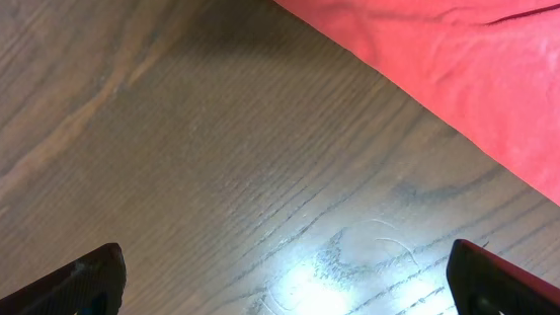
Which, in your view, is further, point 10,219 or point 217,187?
point 10,219

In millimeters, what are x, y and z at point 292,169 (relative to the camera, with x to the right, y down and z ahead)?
(9, 8, 233)

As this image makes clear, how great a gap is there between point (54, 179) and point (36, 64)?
0.288ft

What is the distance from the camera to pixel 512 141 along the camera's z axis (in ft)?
0.70

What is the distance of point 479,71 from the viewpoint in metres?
0.21

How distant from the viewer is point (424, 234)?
0.23m

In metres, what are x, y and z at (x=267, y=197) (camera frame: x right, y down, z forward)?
(-0.009, 0.028, 0.237)

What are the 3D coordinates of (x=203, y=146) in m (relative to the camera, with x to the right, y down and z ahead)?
(-0.055, -0.008, 0.238)

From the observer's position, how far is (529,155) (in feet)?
0.70

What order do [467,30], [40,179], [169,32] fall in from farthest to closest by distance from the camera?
[40,179]
[169,32]
[467,30]

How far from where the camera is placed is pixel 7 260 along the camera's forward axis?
0.27m

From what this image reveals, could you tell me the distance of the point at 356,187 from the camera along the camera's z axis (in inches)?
9.04

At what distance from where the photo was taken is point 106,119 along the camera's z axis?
0.24m

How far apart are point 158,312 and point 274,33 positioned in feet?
0.75

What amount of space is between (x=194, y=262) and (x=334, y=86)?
6.50 inches

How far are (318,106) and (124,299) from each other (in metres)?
0.21

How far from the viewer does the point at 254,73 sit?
22.7cm

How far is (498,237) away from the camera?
224mm

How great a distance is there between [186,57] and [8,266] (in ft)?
0.73

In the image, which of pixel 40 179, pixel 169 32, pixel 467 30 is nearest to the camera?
pixel 467 30

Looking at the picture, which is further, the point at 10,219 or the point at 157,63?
the point at 10,219

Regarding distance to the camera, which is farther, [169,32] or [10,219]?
[10,219]

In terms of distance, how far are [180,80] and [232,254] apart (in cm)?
13.2
